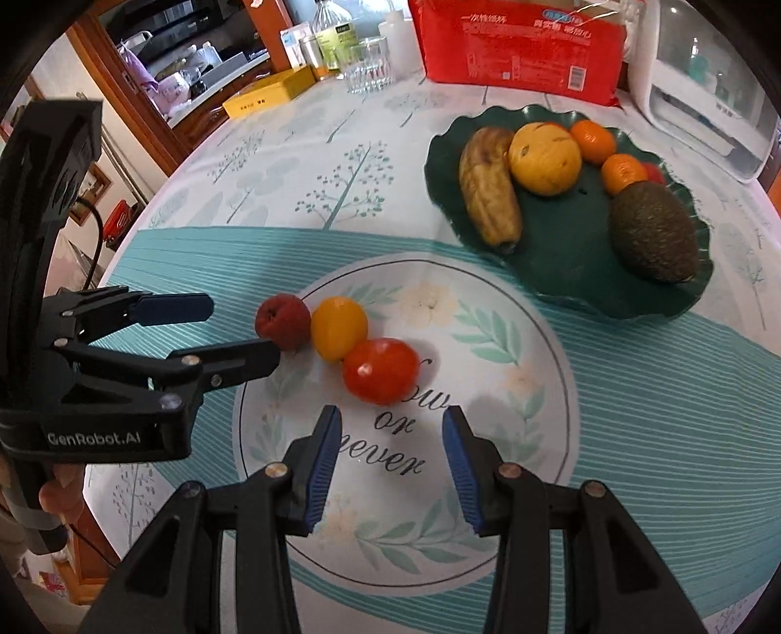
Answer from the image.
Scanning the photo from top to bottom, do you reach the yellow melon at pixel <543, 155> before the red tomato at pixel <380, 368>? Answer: yes
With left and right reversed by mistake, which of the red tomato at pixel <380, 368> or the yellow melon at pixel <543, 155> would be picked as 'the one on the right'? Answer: the red tomato
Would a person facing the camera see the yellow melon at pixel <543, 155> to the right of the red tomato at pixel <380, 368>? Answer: no
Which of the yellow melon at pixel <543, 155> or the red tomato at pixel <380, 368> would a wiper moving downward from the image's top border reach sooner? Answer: the yellow melon
